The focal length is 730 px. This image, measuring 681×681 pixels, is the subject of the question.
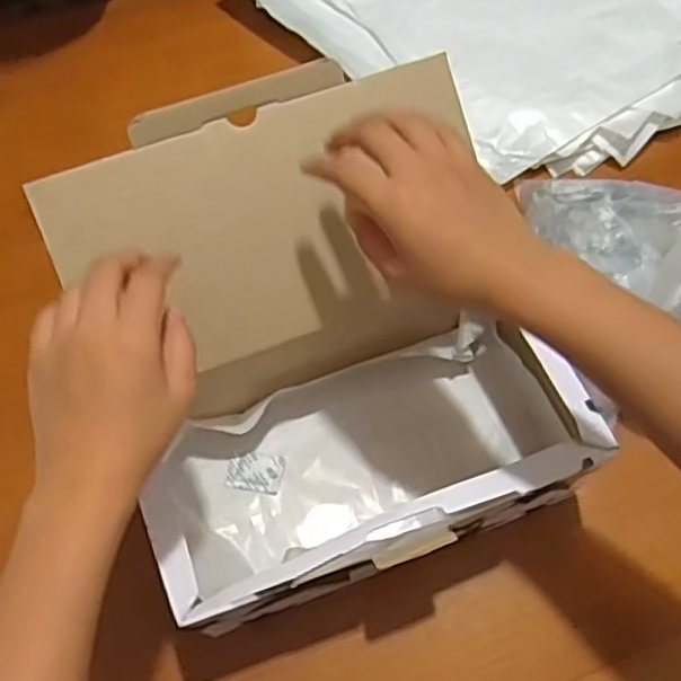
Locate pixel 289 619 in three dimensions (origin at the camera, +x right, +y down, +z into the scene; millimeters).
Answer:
(-36, 194, 505)

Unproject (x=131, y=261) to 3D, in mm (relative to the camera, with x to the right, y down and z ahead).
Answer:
(-111, -42, 385)

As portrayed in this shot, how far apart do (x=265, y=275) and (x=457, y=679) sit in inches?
11.61

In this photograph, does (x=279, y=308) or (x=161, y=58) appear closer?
(x=279, y=308)

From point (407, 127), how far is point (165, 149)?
0.507 feet

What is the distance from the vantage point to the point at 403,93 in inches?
18.48

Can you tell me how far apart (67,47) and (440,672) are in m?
0.658

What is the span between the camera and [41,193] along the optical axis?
439 millimetres

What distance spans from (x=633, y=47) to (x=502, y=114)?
0.140 meters

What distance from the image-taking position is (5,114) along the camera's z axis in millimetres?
685

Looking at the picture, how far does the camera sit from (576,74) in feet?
2.153

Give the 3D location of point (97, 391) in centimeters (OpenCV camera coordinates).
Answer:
(-11.4, 2.4, 34.3)

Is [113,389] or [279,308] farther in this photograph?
[279,308]

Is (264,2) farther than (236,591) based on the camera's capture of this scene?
Yes

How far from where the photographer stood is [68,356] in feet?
1.145

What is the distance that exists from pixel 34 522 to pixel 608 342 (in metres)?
0.277

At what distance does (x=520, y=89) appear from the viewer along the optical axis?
65.4 centimetres

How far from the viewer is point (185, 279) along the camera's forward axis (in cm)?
47.0

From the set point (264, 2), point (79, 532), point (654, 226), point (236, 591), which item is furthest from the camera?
point (264, 2)

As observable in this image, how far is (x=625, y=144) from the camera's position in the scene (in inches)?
25.03

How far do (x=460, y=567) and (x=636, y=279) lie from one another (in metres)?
0.241

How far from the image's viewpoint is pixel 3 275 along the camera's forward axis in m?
0.642

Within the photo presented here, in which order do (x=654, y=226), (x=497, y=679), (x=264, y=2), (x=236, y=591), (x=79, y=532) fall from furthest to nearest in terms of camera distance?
(x=264, y=2) > (x=654, y=226) > (x=497, y=679) > (x=236, y=591) > (x=79, y=532)
